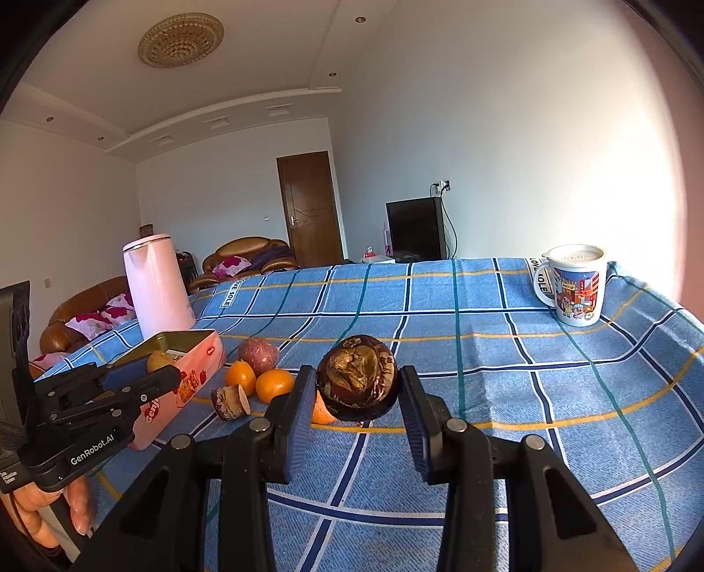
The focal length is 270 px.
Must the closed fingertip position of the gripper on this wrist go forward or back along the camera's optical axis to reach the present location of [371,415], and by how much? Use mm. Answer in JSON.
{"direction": "back", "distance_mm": 25}

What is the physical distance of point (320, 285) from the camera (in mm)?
504

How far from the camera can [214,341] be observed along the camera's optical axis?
1.067 feet

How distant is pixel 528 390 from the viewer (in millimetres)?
201

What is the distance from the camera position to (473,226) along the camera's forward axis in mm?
1484

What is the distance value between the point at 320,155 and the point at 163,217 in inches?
113.43

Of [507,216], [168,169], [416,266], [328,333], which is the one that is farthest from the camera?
[168,169]

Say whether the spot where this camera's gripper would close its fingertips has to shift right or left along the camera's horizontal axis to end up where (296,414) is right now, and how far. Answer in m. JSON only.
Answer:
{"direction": "left", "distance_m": 0.019}

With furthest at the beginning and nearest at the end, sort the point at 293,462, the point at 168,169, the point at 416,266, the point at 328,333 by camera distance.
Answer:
the point at 168,169 > the point at 416,266 > the point at 328,333 > the point at 293,462

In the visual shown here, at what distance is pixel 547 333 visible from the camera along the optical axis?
0.931ft

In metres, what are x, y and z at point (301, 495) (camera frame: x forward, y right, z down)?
(0.146, -0.036, 0.129)

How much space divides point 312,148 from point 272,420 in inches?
189.20

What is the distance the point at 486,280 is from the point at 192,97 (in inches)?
152.70

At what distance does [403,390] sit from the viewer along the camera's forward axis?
99 millimetres

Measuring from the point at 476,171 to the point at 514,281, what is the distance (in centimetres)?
124.5

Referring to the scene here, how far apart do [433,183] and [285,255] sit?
8.116 feet

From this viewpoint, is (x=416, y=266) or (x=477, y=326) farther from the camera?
(x=416, y=266)

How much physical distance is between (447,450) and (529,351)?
10.08 inches

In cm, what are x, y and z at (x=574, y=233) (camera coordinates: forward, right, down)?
(84.0, 93.1, -29.6)

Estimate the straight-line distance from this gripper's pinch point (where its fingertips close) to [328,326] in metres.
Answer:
0.287

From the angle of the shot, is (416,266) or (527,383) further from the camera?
(416,266)

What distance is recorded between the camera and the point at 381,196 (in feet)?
8.909

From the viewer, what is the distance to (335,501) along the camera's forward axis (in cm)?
14.0

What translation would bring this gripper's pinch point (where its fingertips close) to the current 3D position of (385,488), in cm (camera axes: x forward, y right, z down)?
(1.6, 1.9, 8.4)

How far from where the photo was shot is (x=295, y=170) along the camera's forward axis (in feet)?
13.303

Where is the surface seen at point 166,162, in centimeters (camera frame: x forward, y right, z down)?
(326.9, -318.0, -236.9)
